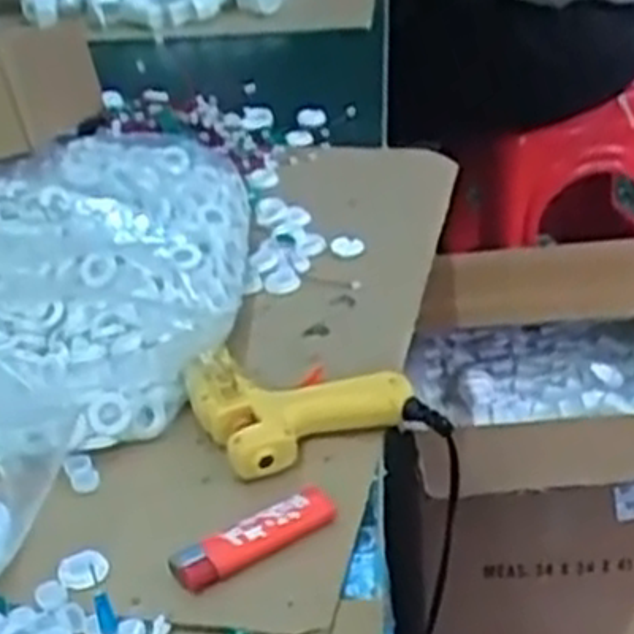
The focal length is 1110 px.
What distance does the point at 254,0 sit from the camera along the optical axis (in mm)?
1210

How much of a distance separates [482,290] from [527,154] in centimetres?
40.8

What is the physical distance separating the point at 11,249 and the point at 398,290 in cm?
24.1

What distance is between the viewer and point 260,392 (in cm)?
58.9

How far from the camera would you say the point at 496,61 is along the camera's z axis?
1450mm

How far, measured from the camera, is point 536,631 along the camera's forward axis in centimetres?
125.3

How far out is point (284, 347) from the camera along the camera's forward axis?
0.669m

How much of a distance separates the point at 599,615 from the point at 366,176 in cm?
65.1

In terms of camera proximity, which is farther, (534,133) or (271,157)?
(534,133)

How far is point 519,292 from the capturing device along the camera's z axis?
128.7 centimetres

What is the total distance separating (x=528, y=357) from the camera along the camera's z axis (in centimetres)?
137.4

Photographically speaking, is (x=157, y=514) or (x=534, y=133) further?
(x=534, y=133)

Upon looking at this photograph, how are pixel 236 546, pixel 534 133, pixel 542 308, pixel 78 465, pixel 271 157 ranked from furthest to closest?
pixel 534 133, pixel 542 308, pixel 271 157, pixel 78 465, pixel 236 546

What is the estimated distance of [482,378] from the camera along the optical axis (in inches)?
51.23

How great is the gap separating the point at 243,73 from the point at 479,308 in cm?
38.7

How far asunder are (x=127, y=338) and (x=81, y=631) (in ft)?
0.663

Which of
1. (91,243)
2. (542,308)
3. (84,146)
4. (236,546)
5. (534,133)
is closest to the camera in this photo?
(236,546)

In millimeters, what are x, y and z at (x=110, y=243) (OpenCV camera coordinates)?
(-124, -44, 678)

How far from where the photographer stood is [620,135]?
1.613 meters

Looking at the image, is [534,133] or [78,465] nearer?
[78,465]

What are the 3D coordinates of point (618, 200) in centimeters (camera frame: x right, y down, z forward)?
(60.3, -23.1, 223.8)

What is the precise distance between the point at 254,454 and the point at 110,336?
13.7 cm

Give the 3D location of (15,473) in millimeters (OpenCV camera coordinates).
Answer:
(-156, 81, 572)
